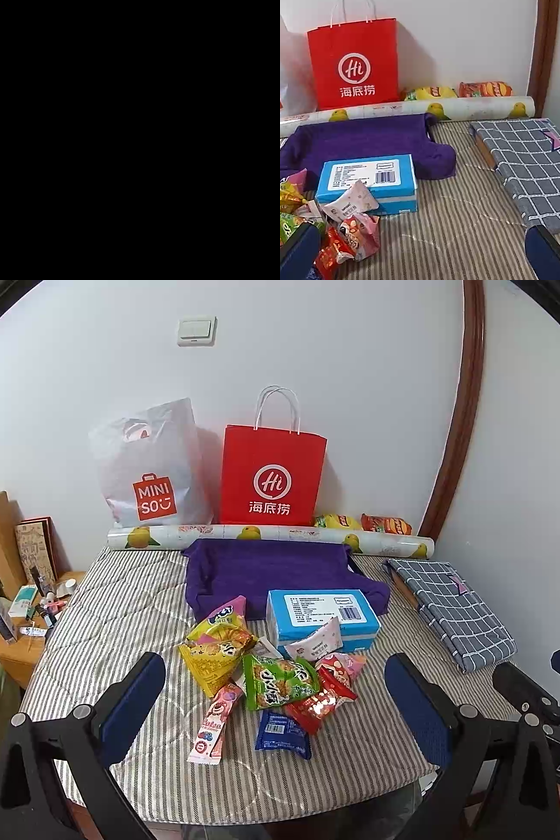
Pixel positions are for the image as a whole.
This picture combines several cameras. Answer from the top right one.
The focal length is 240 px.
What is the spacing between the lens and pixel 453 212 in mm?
374

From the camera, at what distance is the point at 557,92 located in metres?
0.68

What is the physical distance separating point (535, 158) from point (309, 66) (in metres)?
0.64

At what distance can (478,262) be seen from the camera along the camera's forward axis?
0.958ft

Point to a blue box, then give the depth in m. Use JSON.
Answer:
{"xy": [367, 183], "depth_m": 0.352}

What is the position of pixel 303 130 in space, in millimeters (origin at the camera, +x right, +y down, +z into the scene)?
(-292, -26, 558)

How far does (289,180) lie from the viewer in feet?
1.16

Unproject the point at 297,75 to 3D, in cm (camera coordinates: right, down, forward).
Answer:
(-32.9, -17.7, 57.7)

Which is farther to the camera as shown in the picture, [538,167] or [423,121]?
[423,121]

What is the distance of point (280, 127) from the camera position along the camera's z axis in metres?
0.57

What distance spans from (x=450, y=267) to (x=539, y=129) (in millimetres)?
415

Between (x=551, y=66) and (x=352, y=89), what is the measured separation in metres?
0.62

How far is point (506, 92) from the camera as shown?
707 mm

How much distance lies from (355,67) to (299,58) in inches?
6.93

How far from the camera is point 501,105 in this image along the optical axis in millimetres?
634

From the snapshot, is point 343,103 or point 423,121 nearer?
point 423,121

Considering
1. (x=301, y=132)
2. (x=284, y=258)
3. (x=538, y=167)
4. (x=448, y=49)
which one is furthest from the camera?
(x=448, y=49)

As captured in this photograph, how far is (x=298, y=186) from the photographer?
1.191ft

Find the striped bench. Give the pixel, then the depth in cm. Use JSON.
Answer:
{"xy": [438, 262], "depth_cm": 29.6}
